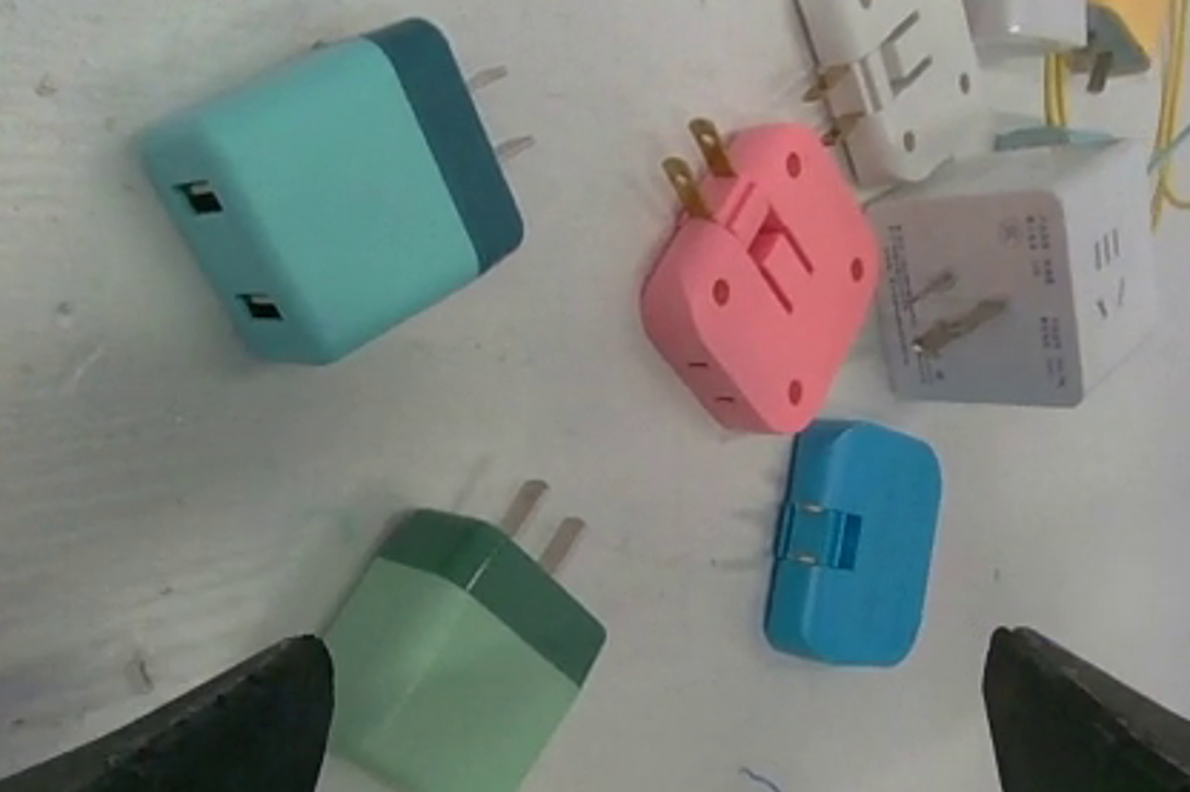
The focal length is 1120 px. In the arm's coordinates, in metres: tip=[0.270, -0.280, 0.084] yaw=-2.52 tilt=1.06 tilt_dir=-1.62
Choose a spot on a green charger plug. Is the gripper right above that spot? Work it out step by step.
Green charger plug: at (464, 653)
Where the gripper would land: (416, 588)
Error right in the picture ≈ 0.005 m
Error up in the picture ≈ -0.011 m
Picture right, in the arm's axes = (cos(yaw), sin(yaw)) = (cos(-2.52), sin(-2.52)) = (-0.813, -0.582)
Picture up, in the arm's axes = (-sin(yaw), cos(yaw)) = (0.582, -0.813)
Move = error right × picture right + error up × picture up = 0.005 × (-0.813, -0.582) + (-0.011) × (0.582, -0.813) = (-0.010, 0.006) m
Target = tip + move = (0.270, -0.280) + (-0.010, 0.006) = (0.260, -0.274) m
Length of the move = √((-0.010)² + 0.006²) = 0.012 m
Lined up (within 0.02 m)? 0.012 < 0.02, so yes
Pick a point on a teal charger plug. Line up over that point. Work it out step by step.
Teal charger plug: at (338, 195)
Where the gripper would land: (416, 588)
Error right in the picture ≈ -0.016 m
Error up in the picture ≈ 0.062 m
Picture right, in the arm's axes = (cos(yaw), sin(yaw)) = (cos(-2.52), sin(-2.52)) = (-0.813, -0.582)
Picture up, in the arm's axes = (-sin(yaw), cos(yaw)) = (0.582, -0.813)
Move = error right × picture right + error up × picture up = -0.016 × (-0.813, -0.582) + 0.062 × (0.582, -0.813) = (0.049, -0.041) m
Target = tip + move = (0.270, -0.280) + (0.049, -0.041) = (0.319, -0.321) m
Length of the move = √(0.049² + (-0.041)²) = 0.064 m
Lined up before moving (within 0.02 m)? 0.064 ≥ 0.02, so no
